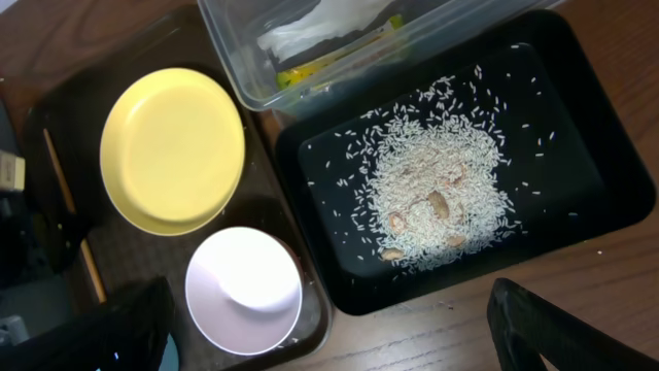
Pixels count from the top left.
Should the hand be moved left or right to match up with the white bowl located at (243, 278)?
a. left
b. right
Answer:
a. left
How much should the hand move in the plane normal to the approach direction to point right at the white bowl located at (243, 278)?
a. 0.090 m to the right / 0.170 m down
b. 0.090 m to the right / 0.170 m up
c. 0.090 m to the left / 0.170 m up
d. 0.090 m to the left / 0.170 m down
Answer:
d. 0.090 m to the left / 0.170 m down
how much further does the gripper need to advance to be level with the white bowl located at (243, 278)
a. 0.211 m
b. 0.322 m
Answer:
a. 0.211 m
